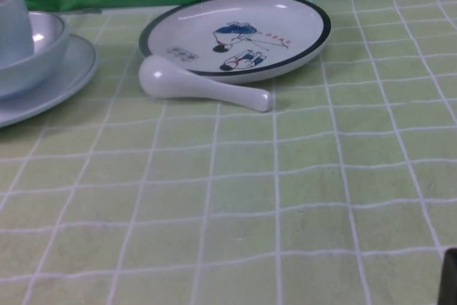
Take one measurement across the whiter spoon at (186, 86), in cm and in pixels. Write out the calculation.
Real size ≈ 12.0 cm
Edge pixels: (139, 70), (263, 112)
Apparent size = √((263 - 139)² + (112 - 70)²) = 131 px
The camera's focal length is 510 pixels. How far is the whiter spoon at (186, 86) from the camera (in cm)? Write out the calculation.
Distance = focal length · real size / apparent size = 510 · 12.0 / 131 = 46.7 cm
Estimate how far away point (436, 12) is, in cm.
57.4
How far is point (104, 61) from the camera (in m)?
0.521
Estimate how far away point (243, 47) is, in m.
0.518
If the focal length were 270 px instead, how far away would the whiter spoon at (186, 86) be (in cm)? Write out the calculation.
Distance = focal length · real size / apparent size = 270 · 12.0 / 131 = 24.7 cm
